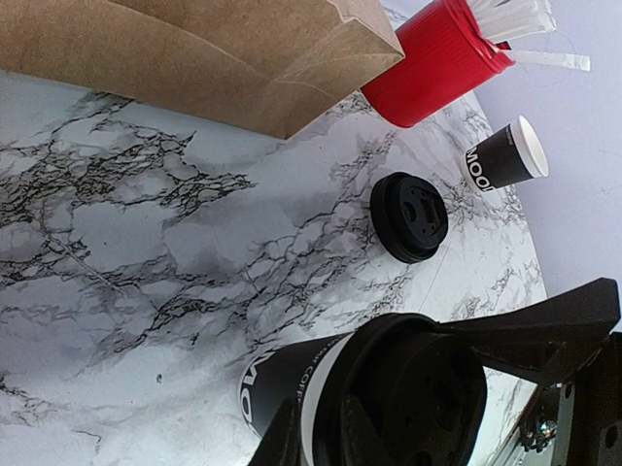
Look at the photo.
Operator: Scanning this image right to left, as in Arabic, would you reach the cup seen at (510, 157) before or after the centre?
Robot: Before
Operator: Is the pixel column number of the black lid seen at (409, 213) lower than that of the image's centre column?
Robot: No
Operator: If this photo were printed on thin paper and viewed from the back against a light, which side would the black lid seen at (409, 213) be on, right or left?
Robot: Left
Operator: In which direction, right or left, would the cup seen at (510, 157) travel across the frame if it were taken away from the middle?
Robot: Right
